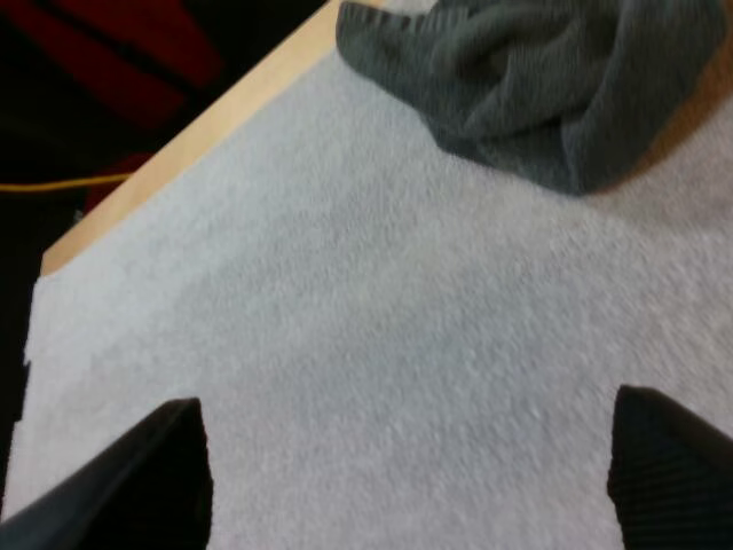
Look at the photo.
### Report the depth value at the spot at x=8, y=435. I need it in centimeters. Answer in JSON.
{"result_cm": 84.3}

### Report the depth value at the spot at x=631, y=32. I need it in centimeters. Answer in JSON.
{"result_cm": 32.0}

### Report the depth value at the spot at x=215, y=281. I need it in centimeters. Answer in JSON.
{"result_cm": 61.5}

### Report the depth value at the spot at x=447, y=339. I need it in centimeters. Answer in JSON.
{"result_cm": 41.1}

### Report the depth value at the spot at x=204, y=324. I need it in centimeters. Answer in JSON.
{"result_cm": 60.8}

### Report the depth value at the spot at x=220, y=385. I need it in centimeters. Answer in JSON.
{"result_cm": 56.4}

